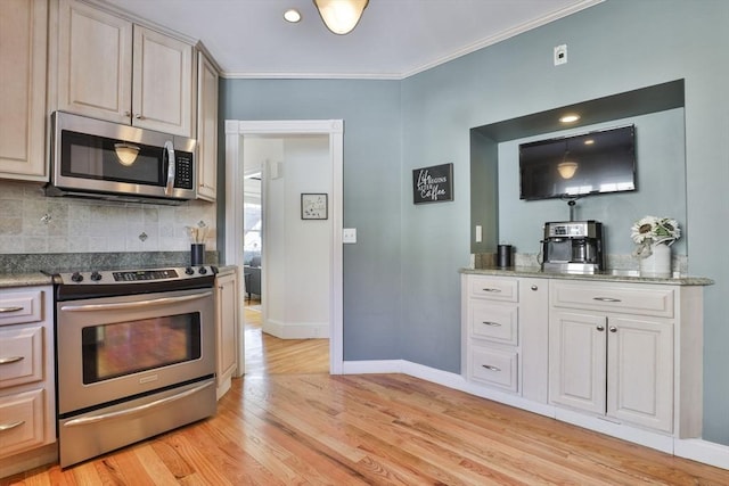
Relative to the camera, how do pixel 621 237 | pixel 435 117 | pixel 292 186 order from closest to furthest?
pixel 621 237, pixel 435 117, pixel 292 186

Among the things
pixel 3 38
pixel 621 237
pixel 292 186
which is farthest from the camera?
pixel 292 186

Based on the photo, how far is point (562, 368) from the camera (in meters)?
2.20

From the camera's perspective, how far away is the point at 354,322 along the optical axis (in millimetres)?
3074

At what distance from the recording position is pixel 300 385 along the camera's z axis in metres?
2.82

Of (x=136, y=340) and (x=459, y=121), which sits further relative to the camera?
(x=459, y=121)

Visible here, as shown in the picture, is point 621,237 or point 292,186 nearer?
point 621,237

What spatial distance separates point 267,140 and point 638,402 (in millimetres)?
4374

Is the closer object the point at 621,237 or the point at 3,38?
the point at 3,38

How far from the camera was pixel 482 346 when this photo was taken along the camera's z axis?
257 cm

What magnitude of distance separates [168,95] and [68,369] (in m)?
1.71

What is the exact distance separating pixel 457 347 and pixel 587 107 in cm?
184

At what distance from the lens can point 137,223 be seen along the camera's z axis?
2.58 m

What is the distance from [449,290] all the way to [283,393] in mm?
1444

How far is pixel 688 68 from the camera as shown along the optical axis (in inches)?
74.8

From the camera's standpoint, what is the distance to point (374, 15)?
7.52 feet

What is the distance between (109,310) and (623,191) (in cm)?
311

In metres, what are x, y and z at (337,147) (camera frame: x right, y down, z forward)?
(-0.22, -0.80, 3.06)

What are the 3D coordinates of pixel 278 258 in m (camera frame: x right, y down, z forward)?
(-1.01, 0.19, 4.34)

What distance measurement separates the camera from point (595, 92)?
2.17 metres

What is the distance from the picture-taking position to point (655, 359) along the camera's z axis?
1.89 m

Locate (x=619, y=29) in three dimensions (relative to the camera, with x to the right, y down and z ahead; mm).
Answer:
(1452, -1221, 2100)

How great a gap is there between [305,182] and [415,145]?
1.69 m
